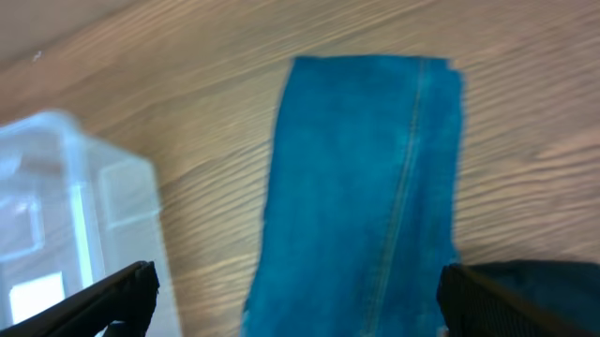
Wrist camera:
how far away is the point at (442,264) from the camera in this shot 28.7 cm
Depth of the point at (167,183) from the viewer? 37.9 cm
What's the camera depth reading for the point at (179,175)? 37.8 cm
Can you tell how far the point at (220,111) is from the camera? 38.1 cm
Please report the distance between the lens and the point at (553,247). 30.3 cm
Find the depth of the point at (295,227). 29.2 cm
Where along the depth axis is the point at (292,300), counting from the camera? 28.1 cm
